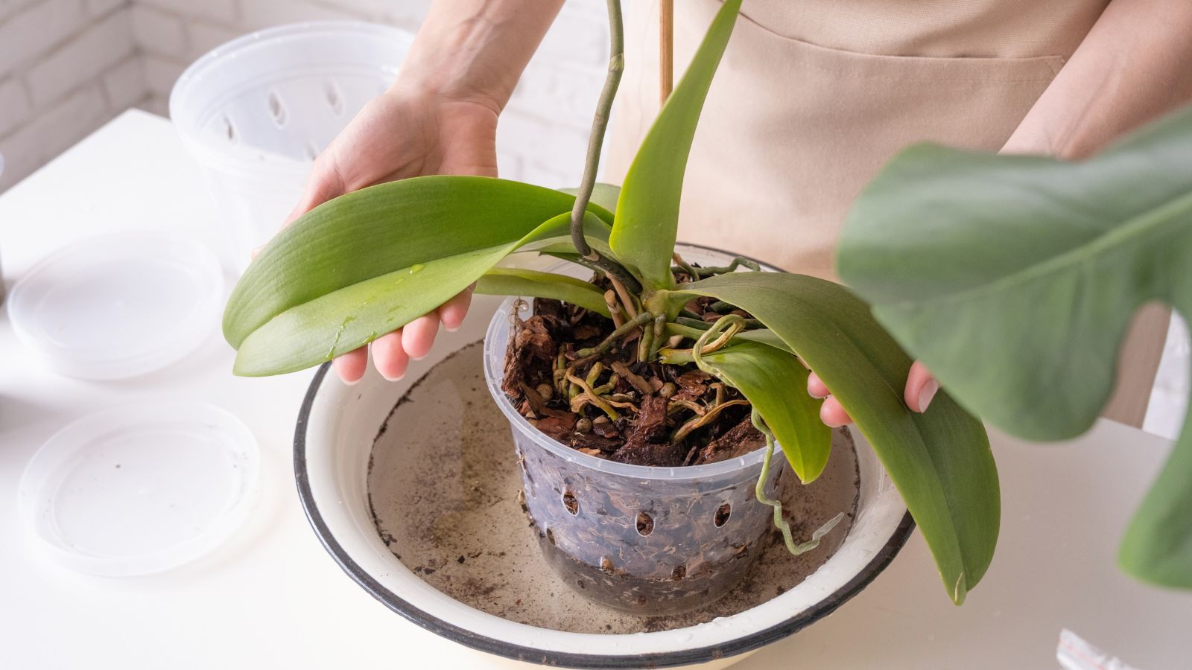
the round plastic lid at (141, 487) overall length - 5.5 inches
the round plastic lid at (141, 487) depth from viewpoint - 32.2 inches
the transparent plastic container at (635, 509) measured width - 6.3 inches
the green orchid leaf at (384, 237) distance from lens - 25.3 inches
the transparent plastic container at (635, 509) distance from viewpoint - 25.5 inches
